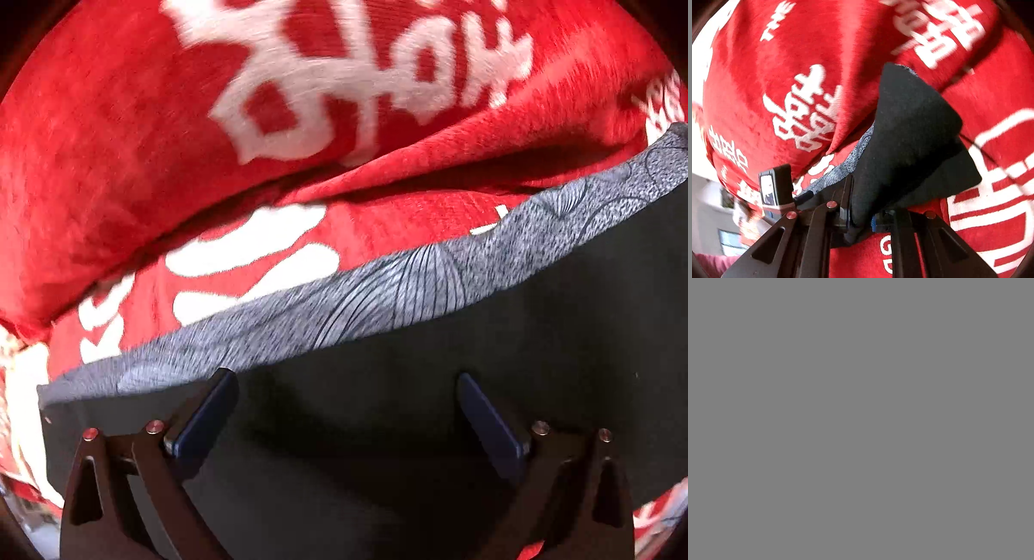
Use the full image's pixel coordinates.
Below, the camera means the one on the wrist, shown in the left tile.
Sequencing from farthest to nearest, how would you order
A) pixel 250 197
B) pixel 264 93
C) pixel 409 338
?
pixel 250 197
pixel 409 338
pixel 264 93

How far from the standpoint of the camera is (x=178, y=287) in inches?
6.18

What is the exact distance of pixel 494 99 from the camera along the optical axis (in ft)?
0.29

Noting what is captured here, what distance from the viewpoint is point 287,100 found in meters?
0.09

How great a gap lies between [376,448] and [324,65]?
150 millimetres

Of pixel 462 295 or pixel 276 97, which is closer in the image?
pixel 276 97

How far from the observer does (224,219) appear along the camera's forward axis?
0.520 ft

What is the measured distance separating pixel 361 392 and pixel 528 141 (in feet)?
0.48

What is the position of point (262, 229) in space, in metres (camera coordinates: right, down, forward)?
(-0.051, -0.039, 0.156)

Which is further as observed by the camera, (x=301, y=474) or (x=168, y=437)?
(x=301, y=474)

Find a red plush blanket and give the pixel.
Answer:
(129, 151)

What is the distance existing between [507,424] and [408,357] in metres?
0.05

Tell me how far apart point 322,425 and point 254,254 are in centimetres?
10.3

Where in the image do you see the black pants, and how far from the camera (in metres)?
(429, 387), 0.103 metres

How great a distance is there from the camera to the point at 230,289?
14.9 cm

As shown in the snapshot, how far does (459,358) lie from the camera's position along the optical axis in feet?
0.35

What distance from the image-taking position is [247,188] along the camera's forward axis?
0.13m

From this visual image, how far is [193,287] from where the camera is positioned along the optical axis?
0.15m

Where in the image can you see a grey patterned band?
(386,283)

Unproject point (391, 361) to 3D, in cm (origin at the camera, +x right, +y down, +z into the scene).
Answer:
(1.9, 2.9, 10.9)
